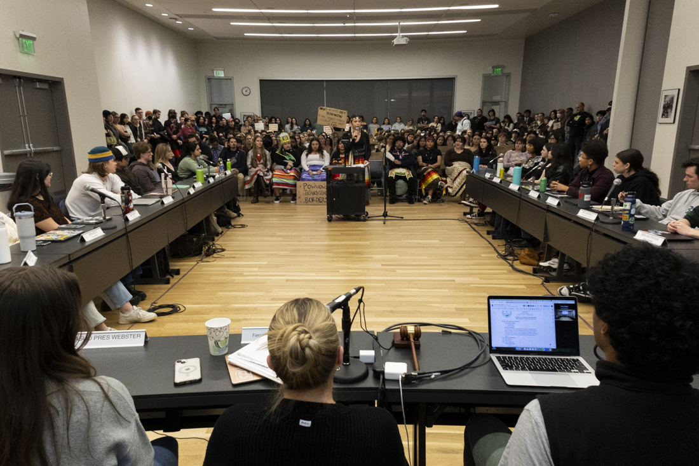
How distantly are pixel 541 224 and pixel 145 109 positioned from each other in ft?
31.6

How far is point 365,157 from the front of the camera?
27.1 feet

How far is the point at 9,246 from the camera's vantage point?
241cm

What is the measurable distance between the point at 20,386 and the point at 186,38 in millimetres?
14839

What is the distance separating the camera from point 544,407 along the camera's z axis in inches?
34.6

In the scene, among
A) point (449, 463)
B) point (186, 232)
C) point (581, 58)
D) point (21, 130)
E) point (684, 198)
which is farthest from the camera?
point (581, 58)

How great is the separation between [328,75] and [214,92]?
12.6 ft

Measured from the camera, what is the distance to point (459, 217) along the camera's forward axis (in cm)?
705

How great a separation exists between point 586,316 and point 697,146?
145 inches

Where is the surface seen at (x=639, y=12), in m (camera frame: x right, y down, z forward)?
(4.32, -3.28, 6.73)

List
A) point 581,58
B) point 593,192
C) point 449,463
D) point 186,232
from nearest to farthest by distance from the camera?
point 449,463 → point 593,192 → point 186,232 → point 581,58

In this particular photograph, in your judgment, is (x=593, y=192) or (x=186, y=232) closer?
(x=593, y=192)

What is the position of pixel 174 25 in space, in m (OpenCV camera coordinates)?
(-4.57, -5.42, 11.79)

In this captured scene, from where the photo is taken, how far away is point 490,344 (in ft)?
5.47

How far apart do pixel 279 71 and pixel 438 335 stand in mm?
14482

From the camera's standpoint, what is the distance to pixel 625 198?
3.11 metres

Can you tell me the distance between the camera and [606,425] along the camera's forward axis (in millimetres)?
829

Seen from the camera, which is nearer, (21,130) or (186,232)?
(186,232)

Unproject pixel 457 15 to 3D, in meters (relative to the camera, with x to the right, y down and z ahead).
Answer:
(2.51, -5.03, 10.46)

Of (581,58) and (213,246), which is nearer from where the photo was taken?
(213,246)

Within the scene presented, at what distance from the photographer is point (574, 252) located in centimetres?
370

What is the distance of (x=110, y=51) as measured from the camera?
902 cm

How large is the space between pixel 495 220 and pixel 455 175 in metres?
2.48
